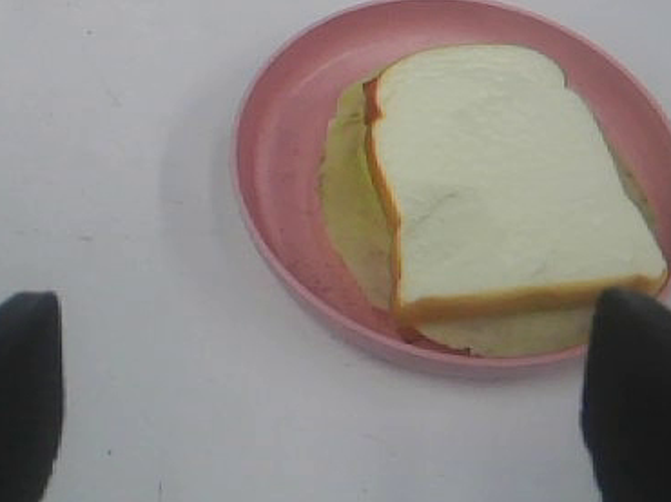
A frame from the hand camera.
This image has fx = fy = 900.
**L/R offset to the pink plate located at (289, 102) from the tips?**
1.3 cm left

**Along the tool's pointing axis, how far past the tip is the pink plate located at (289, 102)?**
32.4 cm

